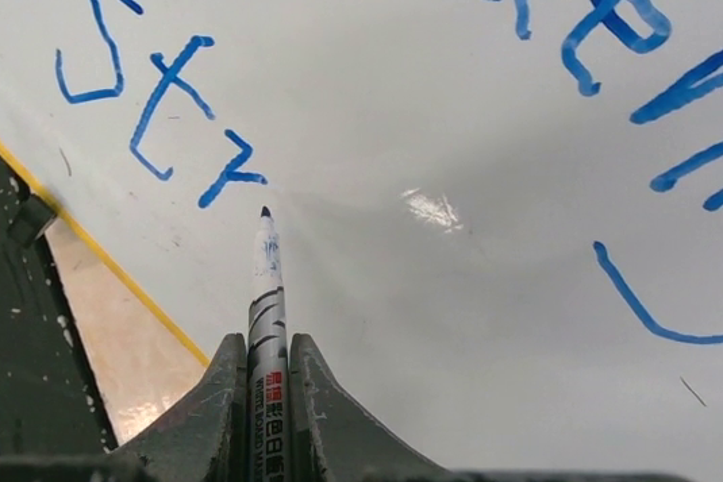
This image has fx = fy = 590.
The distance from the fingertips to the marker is 4.6 centimeters.
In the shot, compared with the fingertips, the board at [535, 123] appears higher.
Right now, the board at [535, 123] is 8.7 centimeters from the gripper tips.
